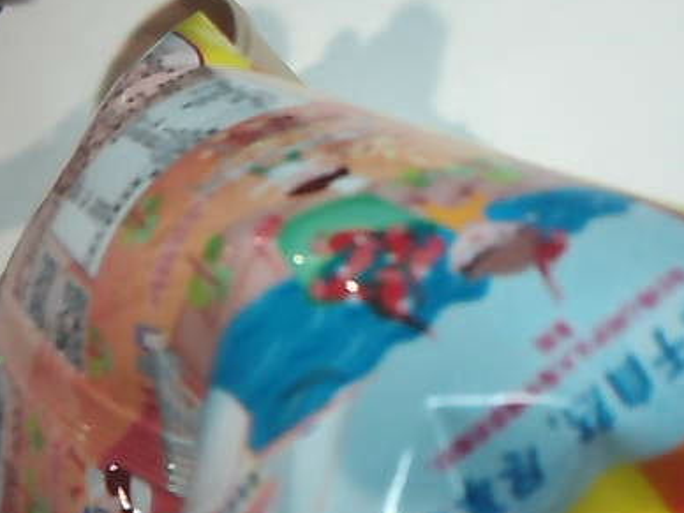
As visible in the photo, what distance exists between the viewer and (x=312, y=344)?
0.068m

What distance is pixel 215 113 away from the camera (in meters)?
0.113

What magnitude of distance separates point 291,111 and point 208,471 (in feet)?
0.170

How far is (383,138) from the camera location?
0.092 metres

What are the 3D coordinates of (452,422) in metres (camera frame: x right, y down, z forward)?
(0.008, 0.013, 0.061)

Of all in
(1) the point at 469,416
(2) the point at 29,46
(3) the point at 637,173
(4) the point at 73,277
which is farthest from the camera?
(2) the point at 29,46

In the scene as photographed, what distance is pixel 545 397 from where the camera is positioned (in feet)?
0.194

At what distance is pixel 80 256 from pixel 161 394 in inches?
1.09

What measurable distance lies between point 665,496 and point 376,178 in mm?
40

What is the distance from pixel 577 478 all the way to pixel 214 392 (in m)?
0.034

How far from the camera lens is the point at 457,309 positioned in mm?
65

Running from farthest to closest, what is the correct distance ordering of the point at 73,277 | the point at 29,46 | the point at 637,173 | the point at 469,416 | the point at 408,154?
1. the point at 29,46
2. the point at 637,173
3. the point at 73,277
4. the point at 408,154
5. the point at 469,416

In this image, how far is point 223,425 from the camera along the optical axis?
0.236 ft

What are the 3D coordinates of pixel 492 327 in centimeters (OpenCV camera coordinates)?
(1.2, 0.6, 6.3)

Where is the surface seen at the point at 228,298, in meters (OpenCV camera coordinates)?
(-0.011, 0.004, 0.079)

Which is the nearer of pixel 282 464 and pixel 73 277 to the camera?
pixel 282 464

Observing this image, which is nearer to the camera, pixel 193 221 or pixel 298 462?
pixel 298 462

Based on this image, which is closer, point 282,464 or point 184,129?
point 282,464

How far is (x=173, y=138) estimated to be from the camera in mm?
111

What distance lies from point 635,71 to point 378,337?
0.870 ft

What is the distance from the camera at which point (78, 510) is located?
111mm

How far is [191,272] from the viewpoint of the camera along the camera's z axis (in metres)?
0.087
